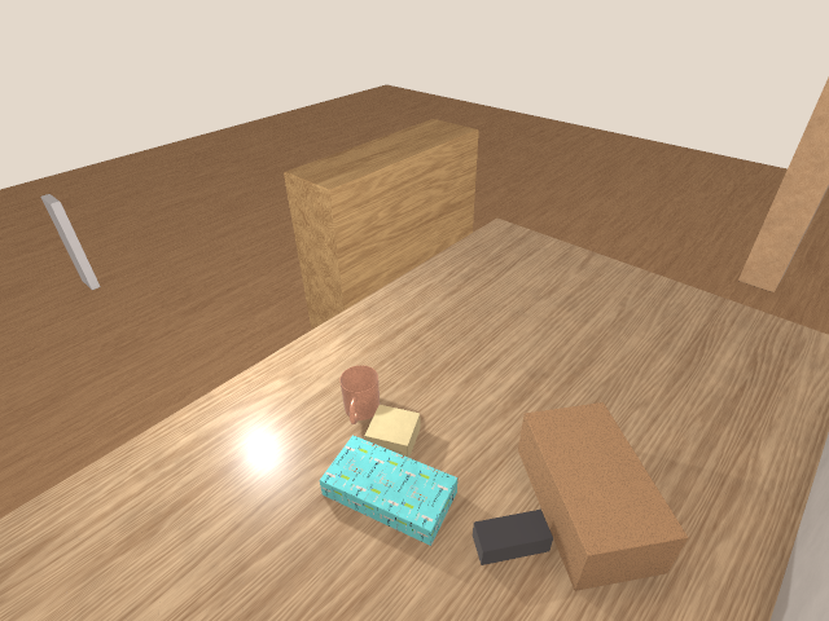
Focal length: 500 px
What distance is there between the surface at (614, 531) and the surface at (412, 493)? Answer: 11.6 inches.
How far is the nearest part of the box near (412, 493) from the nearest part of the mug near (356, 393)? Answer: 1.3 inches.
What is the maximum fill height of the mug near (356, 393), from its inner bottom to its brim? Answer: 2.7 inches.
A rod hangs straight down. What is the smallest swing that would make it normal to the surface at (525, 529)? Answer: 0°.
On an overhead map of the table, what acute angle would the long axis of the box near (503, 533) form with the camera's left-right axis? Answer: 11°.
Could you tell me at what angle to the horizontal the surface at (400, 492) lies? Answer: 0°.
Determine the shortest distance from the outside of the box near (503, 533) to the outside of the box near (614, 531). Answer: 0.5 inches.
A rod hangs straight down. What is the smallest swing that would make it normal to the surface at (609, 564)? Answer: 90°.
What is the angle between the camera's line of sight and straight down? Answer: 53°.
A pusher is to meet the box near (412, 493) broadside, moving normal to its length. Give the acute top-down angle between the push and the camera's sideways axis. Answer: 63°.
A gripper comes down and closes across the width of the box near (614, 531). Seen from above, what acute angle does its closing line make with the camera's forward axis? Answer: 80°.
